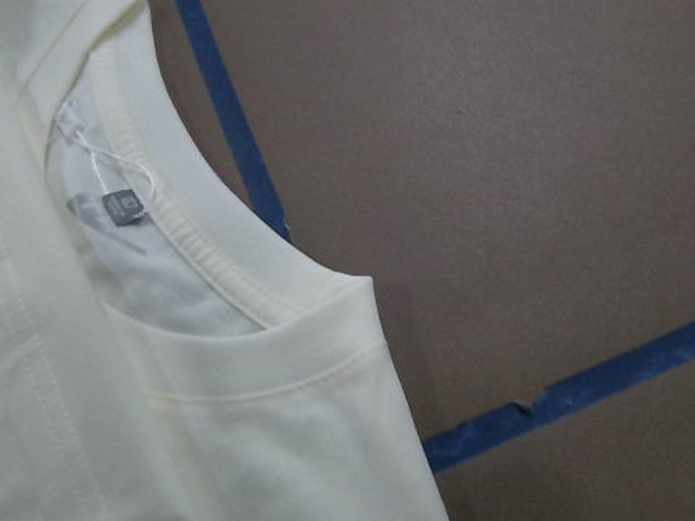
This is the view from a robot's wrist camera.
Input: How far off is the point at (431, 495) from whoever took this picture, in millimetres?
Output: Looks like 182mm.
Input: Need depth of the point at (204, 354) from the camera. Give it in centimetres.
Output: I'd estimate 21.3cm.
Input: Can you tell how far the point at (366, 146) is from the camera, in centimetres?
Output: That's 23.6cm.
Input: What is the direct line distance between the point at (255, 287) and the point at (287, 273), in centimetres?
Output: Around 1.2cm, point to point.
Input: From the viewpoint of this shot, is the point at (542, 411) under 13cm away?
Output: No
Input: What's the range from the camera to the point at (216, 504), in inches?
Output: Roughly 7.6in.
